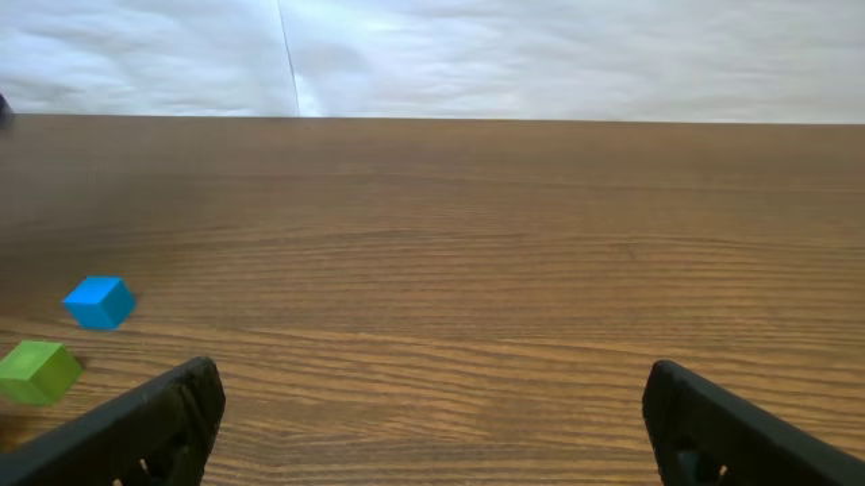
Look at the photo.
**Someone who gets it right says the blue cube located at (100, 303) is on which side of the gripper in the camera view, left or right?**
left

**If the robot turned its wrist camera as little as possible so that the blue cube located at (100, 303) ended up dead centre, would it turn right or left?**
left

